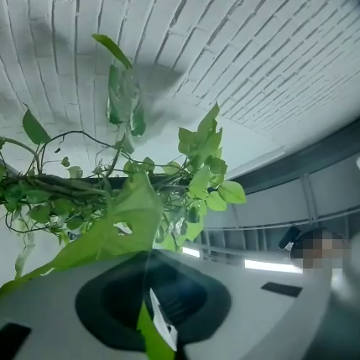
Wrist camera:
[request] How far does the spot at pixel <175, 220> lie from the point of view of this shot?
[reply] about 42.9 centimetres
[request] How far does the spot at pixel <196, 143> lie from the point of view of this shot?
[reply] about 54.7 centimetres
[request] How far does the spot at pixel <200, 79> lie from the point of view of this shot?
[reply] about 46.7 centimetres
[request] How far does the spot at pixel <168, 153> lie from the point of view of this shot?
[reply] about 101.8 centimetres
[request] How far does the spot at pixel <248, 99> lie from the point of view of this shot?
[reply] about 62.2 centimetres
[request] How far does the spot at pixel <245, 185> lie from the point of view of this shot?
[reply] about 252.8 centimetres
